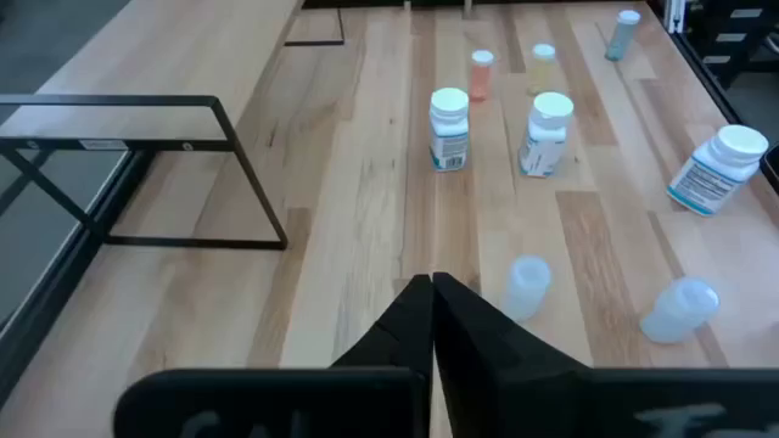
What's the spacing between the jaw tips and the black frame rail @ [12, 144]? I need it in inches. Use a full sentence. Measured from the fingertips, the black frame rail @ [12, 144] is 14.7 in away.
